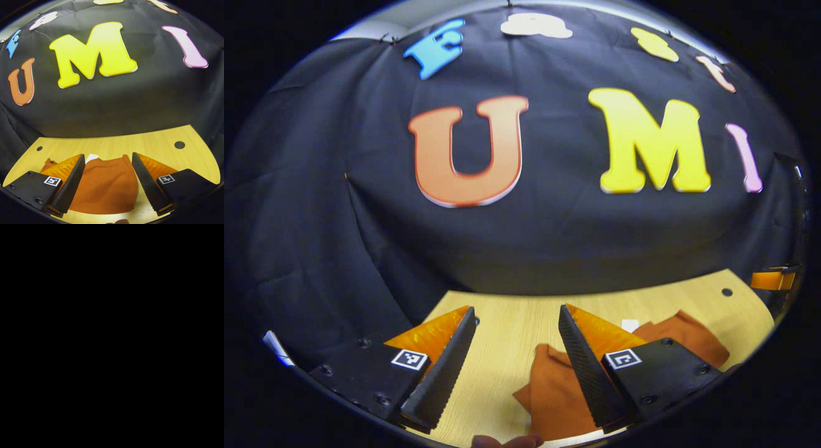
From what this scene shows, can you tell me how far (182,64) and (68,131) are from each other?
0.744 metres

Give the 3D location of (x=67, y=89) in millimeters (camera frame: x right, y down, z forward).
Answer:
(-203, -118, 420)

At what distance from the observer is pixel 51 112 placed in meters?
0.487

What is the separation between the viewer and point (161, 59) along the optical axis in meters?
0.333

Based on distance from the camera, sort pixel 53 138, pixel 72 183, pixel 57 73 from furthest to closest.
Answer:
pixel 53 138 > pixel 57 73 > pixel 72 183

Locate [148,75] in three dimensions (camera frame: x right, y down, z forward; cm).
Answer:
(15.1, -16.9, 36.8)

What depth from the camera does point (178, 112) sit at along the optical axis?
0.445m

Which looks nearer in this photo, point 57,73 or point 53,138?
point 57,73

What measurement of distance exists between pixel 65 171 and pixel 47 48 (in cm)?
57.8

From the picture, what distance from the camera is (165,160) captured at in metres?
0.314

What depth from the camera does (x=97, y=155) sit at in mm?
425

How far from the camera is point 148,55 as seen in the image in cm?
33.4

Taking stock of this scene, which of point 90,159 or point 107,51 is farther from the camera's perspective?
point 90,159

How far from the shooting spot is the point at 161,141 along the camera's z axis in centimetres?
42.4

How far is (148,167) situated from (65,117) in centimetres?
50.6

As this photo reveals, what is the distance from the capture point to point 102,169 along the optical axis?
1.076ft

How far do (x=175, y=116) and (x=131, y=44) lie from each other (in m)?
0.451

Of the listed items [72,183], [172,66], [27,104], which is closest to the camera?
[72,183]

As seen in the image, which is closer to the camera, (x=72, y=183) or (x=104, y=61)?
(x=72, y=183)

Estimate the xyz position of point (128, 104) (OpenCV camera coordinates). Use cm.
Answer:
(7.4, -4.0, 43.7)

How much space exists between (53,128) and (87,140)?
0.243 meters

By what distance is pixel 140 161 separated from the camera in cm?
11.3

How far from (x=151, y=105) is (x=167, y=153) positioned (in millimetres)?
255
